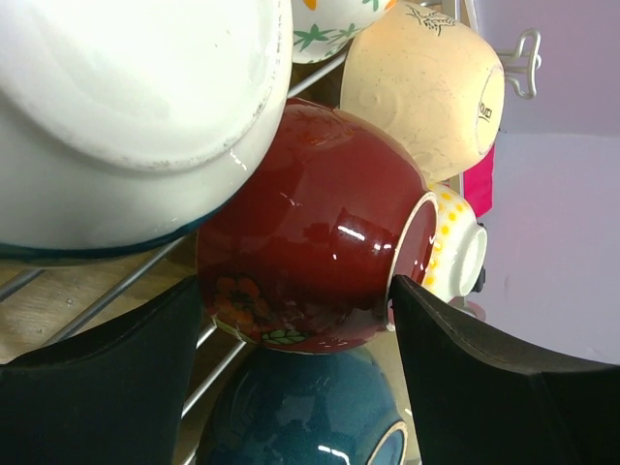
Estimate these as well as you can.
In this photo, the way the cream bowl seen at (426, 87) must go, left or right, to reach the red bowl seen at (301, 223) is left.
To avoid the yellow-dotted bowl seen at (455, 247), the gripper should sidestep left.
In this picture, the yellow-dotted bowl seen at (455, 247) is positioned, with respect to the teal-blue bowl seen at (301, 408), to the right.
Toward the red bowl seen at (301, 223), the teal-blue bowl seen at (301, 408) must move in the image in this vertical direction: up.
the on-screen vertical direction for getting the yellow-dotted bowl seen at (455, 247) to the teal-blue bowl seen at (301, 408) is down
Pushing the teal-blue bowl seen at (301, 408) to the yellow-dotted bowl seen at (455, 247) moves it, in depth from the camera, farther
